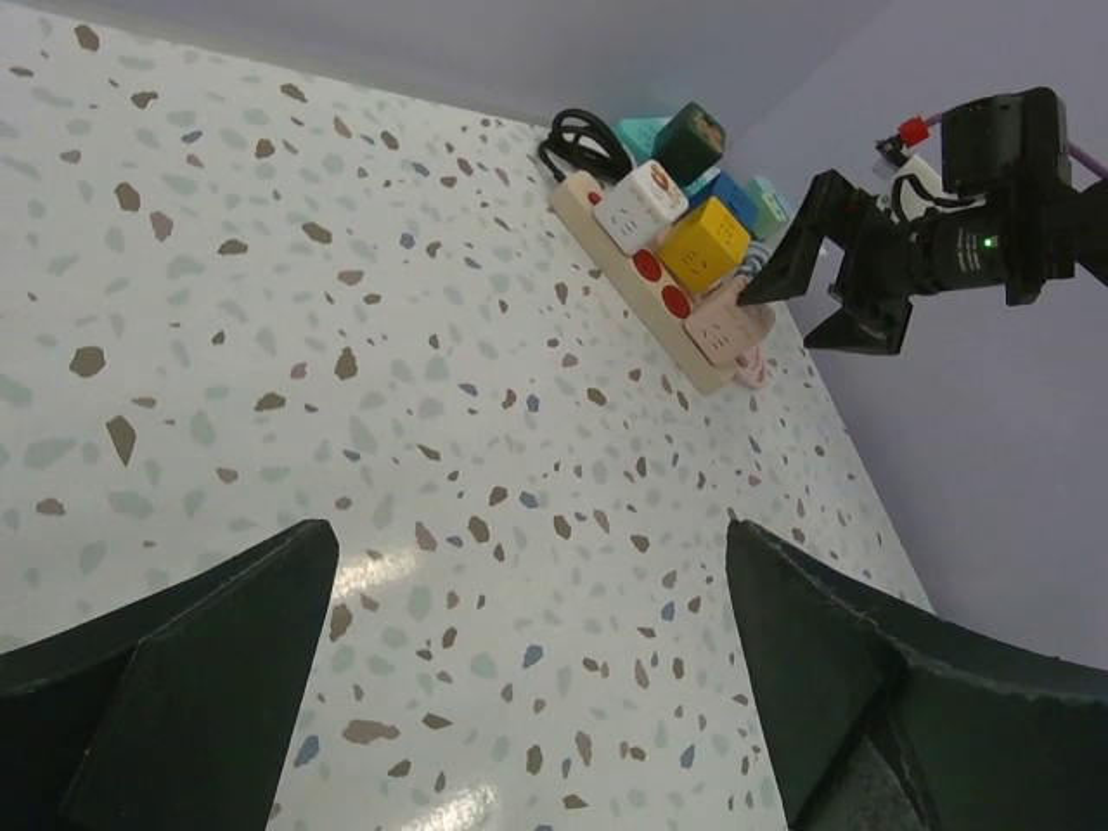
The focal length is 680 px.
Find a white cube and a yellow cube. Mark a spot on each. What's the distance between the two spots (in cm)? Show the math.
White cube: at (644, 203), depth ≈ 59.9 cm
Yellow cube: at (705, 243), depth ≈ 64.2 cm
Offset across the image ≈ 6.7 cm
Depth offset = 64.2 - 59.9 = 4.3 cm
Total distance = sqrt(offset across the image^2 + depth offset^2) = sqrt(6.7^2 + 4.3^2) = 8.0 cm
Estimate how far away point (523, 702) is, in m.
0.418
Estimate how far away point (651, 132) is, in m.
0.759
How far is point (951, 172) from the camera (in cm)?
45.5
